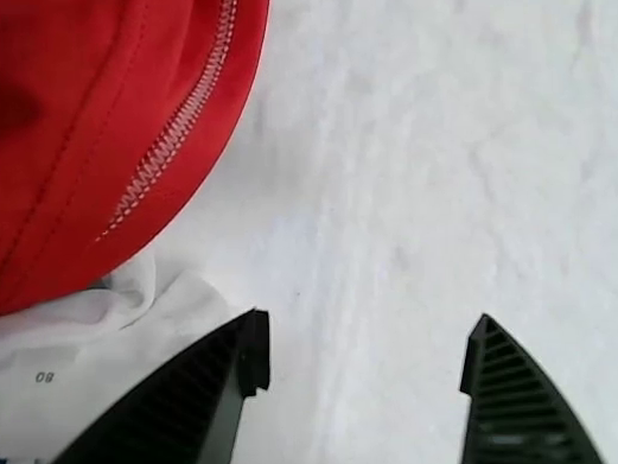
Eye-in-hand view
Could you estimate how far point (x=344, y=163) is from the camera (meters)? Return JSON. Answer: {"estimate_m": 0.192}
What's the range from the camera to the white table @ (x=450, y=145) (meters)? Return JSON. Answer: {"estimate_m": 0.188}
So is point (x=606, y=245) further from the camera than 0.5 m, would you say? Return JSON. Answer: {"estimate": false}
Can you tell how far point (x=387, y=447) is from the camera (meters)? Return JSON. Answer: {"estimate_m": 0.203}
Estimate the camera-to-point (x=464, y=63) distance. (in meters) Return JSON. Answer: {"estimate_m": 0.184}
